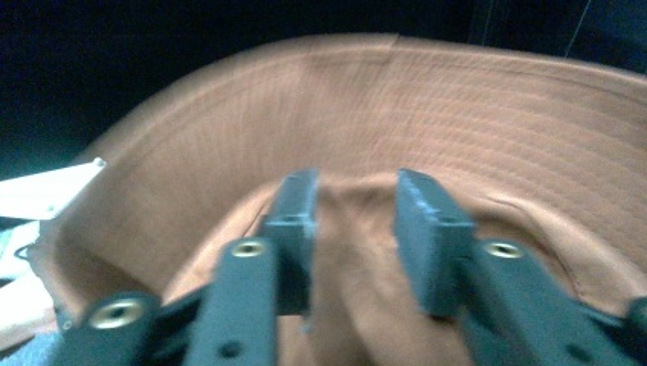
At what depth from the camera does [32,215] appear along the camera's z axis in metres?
0.230

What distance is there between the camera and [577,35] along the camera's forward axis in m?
1.127

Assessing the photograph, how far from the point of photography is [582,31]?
111.3cm

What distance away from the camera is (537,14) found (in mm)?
1146

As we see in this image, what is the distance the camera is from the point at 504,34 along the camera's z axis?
122.8cm

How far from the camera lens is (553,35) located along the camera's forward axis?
3.783 feet

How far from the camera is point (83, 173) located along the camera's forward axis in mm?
264

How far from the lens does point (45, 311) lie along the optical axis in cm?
25.0
